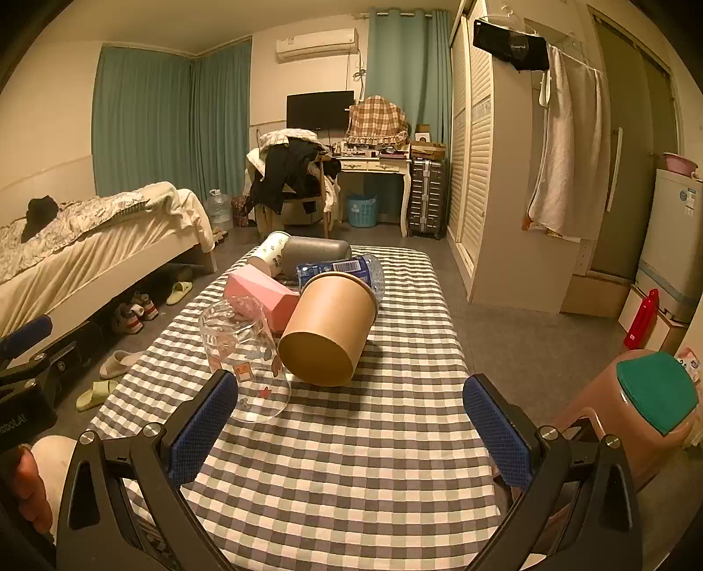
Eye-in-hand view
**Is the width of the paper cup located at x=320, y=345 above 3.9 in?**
nope

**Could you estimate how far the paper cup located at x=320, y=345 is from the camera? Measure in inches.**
about 8.8 in

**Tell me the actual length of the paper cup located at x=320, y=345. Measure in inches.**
about 4.6 in

